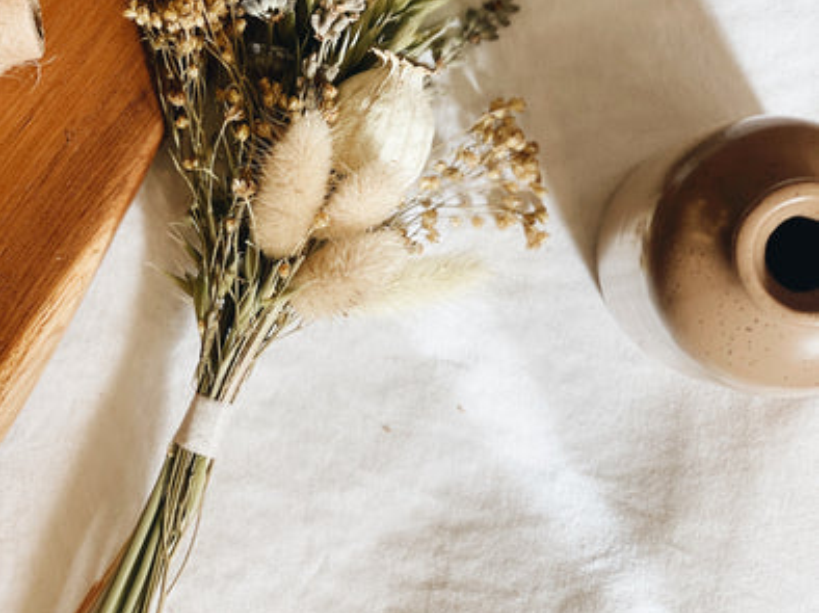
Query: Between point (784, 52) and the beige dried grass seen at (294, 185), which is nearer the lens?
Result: The beige dried grass seen at (294, 185)
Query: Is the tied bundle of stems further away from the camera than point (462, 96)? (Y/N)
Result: N
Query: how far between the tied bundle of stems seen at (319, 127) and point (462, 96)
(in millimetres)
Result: 72 mm
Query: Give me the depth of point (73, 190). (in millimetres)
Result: 382 mm
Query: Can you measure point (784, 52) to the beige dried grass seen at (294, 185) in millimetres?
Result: 156 mm
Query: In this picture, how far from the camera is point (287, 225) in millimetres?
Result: 357 mm
